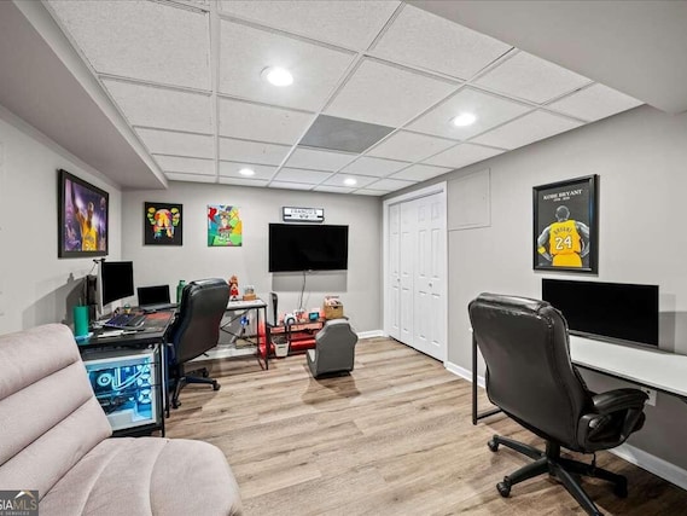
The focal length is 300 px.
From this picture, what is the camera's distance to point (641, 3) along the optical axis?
1067mm

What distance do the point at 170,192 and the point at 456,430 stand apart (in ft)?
14.1

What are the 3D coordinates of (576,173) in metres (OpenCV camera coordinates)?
(1.87, -0.68, 2.39)

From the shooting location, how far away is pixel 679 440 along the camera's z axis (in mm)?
1835

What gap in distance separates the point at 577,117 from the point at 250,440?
11.2 feet

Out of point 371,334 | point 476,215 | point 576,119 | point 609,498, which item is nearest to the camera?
point 609,498

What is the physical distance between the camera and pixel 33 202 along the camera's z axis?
201cm

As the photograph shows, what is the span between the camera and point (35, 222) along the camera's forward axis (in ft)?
6.72

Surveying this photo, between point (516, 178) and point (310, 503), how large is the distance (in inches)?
120

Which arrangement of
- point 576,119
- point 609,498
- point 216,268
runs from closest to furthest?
1. point 609,498
2. point 576,119
3. point 216,268

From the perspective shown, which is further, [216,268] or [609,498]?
[216,268]

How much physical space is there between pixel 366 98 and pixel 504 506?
2.52 meters

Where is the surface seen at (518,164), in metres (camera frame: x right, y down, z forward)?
(1.67, -0.88, 2.84)

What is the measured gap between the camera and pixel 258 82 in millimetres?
1727

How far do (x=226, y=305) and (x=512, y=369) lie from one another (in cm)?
260

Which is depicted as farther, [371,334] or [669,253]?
[371,334]

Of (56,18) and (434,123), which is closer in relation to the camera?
(56,18)

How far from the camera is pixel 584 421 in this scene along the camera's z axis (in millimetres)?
1426

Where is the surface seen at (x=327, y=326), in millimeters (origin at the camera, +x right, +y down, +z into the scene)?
(-166, 747, 3278)

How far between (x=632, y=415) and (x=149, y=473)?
2.31m

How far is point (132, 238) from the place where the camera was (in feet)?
12.9

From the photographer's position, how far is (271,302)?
455 centimetres

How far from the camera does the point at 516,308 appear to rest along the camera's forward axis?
59.6 inches
